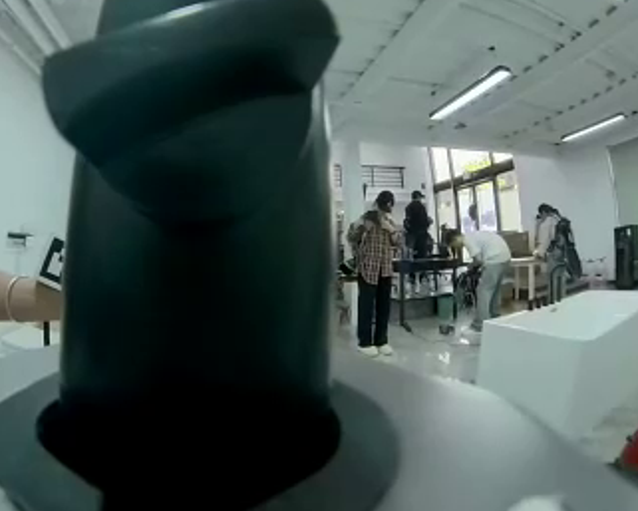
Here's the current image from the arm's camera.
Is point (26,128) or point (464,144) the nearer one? point (26,128)
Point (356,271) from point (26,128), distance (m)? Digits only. 3.2
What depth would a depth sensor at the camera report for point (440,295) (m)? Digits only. 4.1
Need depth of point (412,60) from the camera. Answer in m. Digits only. 2.6
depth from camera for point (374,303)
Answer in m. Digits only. 3.0
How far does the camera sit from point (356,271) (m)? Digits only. 3.0
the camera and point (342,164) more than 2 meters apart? yes
